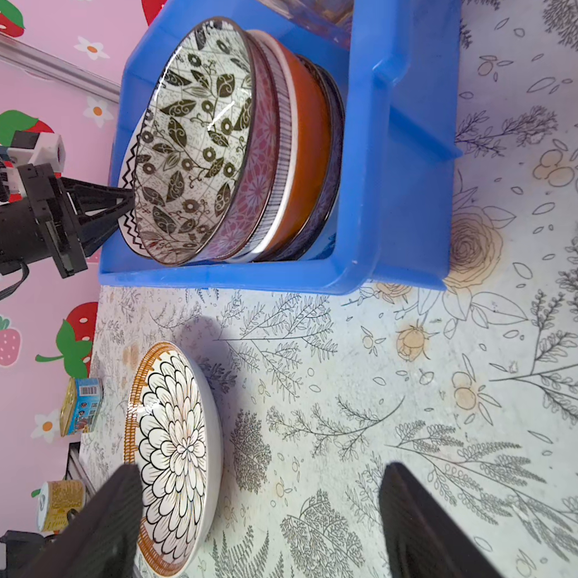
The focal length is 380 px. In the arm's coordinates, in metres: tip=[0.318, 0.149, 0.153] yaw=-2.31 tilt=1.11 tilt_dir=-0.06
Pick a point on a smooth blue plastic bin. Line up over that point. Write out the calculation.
Smooth blue plastic bin: at (395, 73)
Going straight down, the gripper lands at: (492, 443)
Gap right in the image ~ 0.025 m (measured in the arm's xy plane; from this camera angle, the point appears left of the landing spot)
Gap up in the image ~ 0.130 m
Image right, in the arm's axes = (cos(yaw), sin(yaw)) = (cos(-2.31), sin(-2.31)) = (-0.674, -0.739)
Image up, in the arm's axes = (-sin(yaw), cos(yaw)) = (0.739, -0.674)
Move = gap right * image right + gap up * image up = 0.025 * (-0.674, -0.739) + 0.130 * (0.739, -0.674) = (0.079, -0.106) m
Goal = tip + move = (0.318, 0.149) + (0.079, -0.106) = (0.397, 0.043) m
Length of the move = sqrt(0.079**2 + (-0.106)**2) = 0.132 m
Lined up before the move (within 0.02 m)? 0.132 >= 0.02, so no
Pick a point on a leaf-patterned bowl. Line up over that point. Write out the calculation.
Leaf-patterned bowl: at (197, 122)
Going straight down, the gripper lands at: (492, 443)
Gap right in the image ~ -0.118 m
Gap up in the image ~ 0.194 m
Image right, in the arm's axes = (cos(yaw), sin(yaw)) = (cos(-2.31), sin(-2.31)) = (-0.674, -0.739)
Image up, in the arm's axes = (-sin(yaw), cos(yaw)) = (0.739, -0.674)
Move = gap right * image right + gap up * image up = -0.118 * (-0.674, -0.739) + 0.194 * (0.739, -0.674) = (0.223, -0.044) m
Goal = tip + move = (0.318, 0.149) + (0.223, -0.044) = (0.541, 0.105) m
Length of the move = sqrt(0.223**2 + (-0.044)**2) = 0.227 m
Lined up before the move (within 0.02 m)? 0.227 >= 0.02, so no
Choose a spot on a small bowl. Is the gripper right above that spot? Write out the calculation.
Small bowl: at (172, 419)
Going straight down, the gripper lands at: (492, 443)
Gap right in the image ~ -0.341 m
Gap up in the image ~ -0.002 m
Image right, in the arm's axes = (cos(yaw), sin(yaw)) = (cos(-2.31), sin(-2.31)) = (-0.674, -0.739)
Image up, in the arm's axes = (-sin(yaw), cos(yaw)) = (0.739, -0.674)
Move = gap right * image right + gap up * image up = -0.341 * (-0.674, -0.739) + (-0.002) * (0.739, -0.674) = (0.228, 0.253) m
Goal = tip + move = (0.318, 0.149) + (0.228, 0.253) = (0.546, 0.402) m
Length of the move = sqrt(0.228**2 + 0.253**2) = 0.341 m
Lined up (within 0.02 m)? 0.341 >= 0.02, so no
